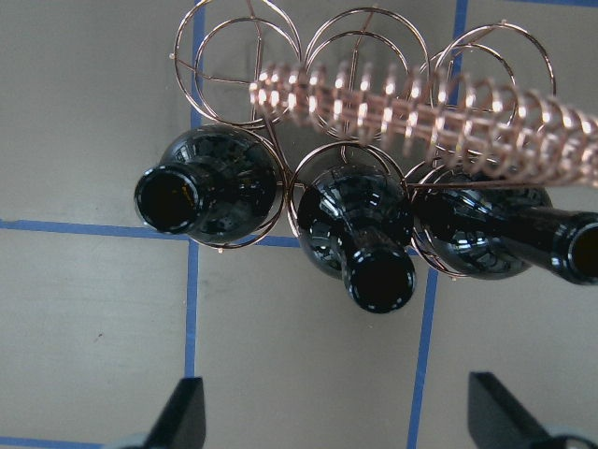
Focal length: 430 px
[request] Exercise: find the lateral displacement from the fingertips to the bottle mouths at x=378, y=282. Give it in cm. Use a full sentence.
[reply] The horizontal offset in the image from the tool tip to the bottle mouths at x=378, y=282 is 1.9 cm right.
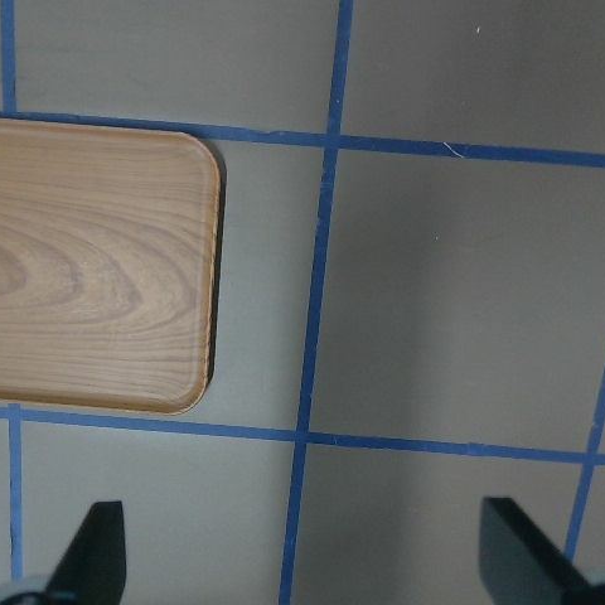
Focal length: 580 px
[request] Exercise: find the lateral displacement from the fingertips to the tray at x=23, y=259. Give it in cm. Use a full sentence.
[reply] The horizontal offset in the image from the tool tip to the tray at x=23, y=259 is 19.7 cm left.
